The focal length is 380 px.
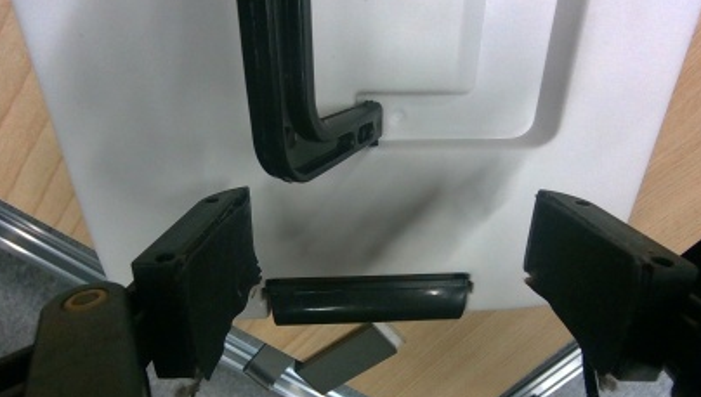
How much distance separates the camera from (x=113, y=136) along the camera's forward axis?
99mm

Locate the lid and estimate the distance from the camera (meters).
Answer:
(162, 103), 0.102 meters

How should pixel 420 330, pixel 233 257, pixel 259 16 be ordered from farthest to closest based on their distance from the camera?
1. pixel 420 330
2. pixel 233 257
3. pixel 259 16

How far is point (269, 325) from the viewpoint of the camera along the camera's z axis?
16.5 centimetres

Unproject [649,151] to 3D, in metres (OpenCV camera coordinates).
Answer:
(0.091, -0.014, 0.112)

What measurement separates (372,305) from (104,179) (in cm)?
8.6

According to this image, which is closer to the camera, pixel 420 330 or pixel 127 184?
pixel 127 184

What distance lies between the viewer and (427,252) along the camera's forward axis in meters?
0.123

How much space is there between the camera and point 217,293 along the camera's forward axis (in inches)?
3.05

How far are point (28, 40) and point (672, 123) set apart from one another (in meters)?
0.204

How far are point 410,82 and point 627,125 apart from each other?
0.066m

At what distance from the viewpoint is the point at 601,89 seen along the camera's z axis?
10.5 cm

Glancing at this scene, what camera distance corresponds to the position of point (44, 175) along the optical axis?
134 millimetres

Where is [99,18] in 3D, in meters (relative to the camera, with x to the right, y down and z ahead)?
(-0.061, -0.044, 0.093)

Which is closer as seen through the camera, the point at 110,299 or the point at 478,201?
the point at 110,299

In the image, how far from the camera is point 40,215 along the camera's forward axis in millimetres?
140

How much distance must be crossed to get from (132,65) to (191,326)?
0.071 m

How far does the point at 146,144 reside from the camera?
0.089 meters
